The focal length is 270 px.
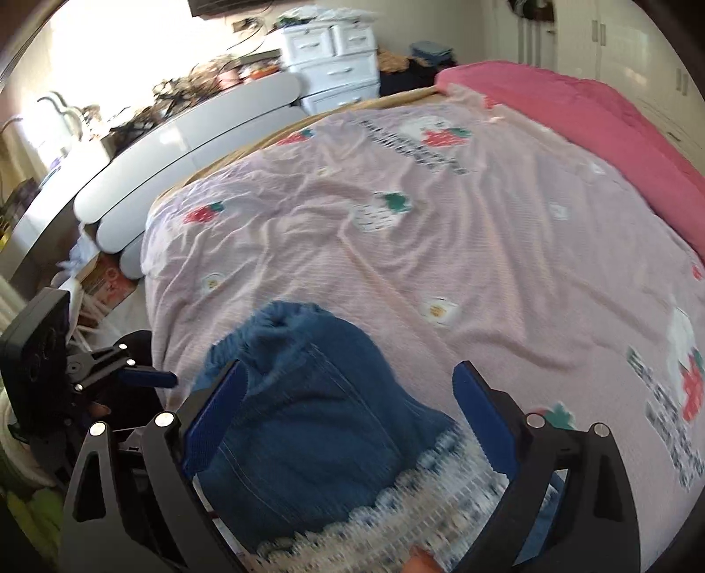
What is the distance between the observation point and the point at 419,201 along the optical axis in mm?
309

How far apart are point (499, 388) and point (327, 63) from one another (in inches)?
60.29

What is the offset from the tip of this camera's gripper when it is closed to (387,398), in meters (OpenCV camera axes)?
(0.023, 0.033, 0.034)

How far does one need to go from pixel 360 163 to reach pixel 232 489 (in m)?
0.43

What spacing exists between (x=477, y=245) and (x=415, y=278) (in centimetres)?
8.3

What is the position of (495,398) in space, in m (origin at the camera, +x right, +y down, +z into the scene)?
(0.050, 0.037, 0.079)

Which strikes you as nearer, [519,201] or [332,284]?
[332,284]

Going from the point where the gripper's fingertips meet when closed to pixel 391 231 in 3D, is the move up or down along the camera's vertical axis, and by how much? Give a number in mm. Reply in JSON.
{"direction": "up", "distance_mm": 103}

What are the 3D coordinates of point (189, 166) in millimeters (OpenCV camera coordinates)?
(-704, -541, 940)

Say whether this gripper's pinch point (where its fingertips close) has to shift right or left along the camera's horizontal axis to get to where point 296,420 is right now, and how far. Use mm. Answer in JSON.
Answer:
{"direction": "left", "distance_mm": 35}

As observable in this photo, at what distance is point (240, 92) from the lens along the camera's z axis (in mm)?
888

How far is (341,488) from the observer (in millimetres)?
141

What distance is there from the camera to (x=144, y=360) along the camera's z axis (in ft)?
0.81

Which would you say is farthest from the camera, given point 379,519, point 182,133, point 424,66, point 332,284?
point 424,66

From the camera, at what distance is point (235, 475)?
0.14m

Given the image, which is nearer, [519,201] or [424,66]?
[519,201]

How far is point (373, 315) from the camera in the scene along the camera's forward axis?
0.784 feet

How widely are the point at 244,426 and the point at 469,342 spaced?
0.19m

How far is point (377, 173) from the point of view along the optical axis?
1.198 ft

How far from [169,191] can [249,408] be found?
1.958ft

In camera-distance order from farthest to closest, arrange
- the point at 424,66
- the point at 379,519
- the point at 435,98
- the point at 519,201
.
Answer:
the point at 424,66
the point at 435,98
the point at 519,201
the point at 379,519

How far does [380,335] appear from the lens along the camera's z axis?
0.23m

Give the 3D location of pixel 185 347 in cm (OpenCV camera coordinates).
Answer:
(-17.6, 6.1, 24.7)

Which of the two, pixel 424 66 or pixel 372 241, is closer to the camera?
pixel 372 241

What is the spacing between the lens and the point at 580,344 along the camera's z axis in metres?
0.18

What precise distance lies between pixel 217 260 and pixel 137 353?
6.33 inches

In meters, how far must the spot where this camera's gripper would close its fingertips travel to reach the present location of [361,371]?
0.04
